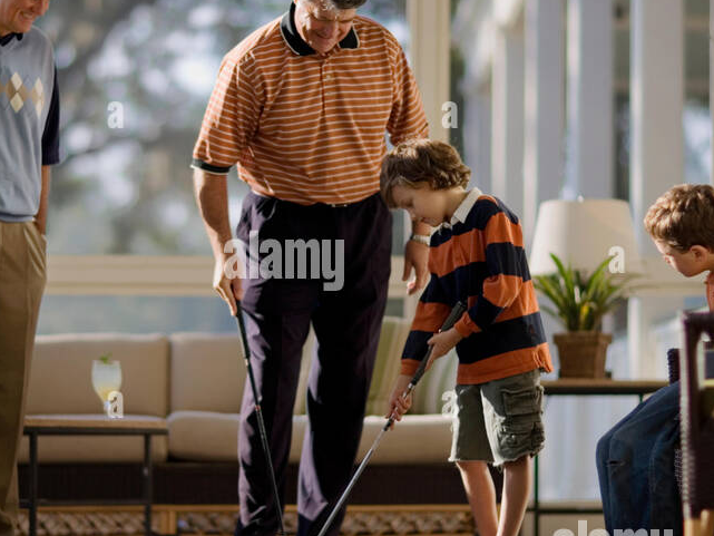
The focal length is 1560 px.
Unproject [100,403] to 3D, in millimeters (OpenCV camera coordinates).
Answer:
(-893, 474, 5406)

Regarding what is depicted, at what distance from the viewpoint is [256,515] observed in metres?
3.61

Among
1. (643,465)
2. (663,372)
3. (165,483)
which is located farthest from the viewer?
(663,372)

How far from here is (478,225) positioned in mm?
3474

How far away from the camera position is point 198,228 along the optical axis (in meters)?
6.40

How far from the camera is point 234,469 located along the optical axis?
15.9ft

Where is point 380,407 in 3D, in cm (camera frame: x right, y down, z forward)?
(8, 47, 532)

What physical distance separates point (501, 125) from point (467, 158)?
551 mm

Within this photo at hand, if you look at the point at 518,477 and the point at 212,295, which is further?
the point at 212,295

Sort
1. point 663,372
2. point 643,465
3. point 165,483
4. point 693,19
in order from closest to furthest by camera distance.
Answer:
point 643,465
point 165,483
point 663,372
point 693,19

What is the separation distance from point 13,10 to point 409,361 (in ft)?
3.94

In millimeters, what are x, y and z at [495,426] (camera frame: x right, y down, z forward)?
(303, 347, 3437)

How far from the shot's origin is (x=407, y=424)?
4.88 meters

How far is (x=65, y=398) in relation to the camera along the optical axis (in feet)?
17.6

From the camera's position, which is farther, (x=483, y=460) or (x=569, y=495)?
(x=569, y=495)

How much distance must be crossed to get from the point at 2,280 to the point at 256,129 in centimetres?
68

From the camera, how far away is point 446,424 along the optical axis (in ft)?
16.1

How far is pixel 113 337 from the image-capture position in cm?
550

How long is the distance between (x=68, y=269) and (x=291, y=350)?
2.79 metres

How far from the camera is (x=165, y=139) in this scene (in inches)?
253

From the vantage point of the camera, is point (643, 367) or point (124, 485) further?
point (643, 367)

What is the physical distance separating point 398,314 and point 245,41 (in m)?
2.83

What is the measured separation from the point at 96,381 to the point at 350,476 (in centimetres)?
131
